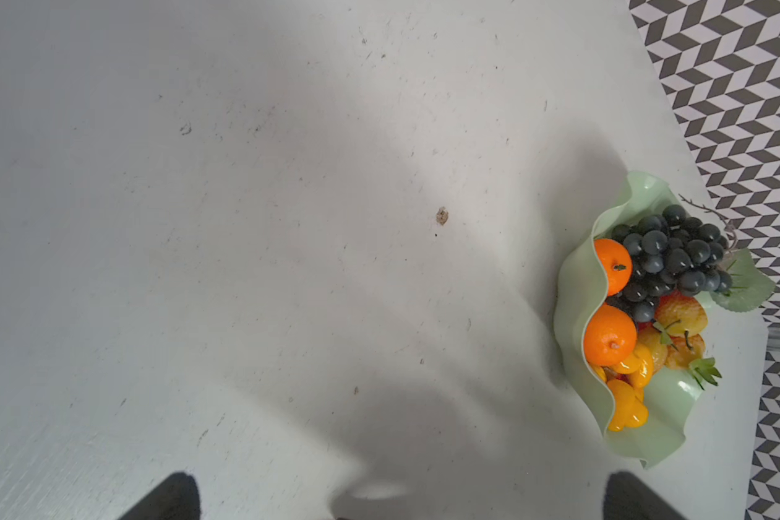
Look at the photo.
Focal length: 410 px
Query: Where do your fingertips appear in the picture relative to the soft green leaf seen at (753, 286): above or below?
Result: below
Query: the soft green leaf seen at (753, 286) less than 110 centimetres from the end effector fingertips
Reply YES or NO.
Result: YES
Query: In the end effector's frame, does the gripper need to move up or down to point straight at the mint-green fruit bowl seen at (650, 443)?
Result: down
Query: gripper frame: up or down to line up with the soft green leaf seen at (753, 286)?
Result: down
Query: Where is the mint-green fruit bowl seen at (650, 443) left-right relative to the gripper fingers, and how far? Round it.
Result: 23 centimetres right
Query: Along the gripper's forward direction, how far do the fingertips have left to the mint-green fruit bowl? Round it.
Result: 18 centimetres
